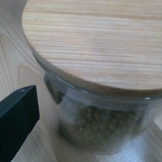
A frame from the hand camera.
How far does the broad wooden lid seen at 123,40 lie from the point of view of this shot in cm?
Answer: 5.3
Find the depth of the surface at 60,69. Use cm.
Answer: 4.6
Tell me the distance from the viewpoint to the surface at 24,152. Use cm.
Answer: 10.9
Depth of the surface at 40,108 from the viewer in cm?
Answer: 13.0
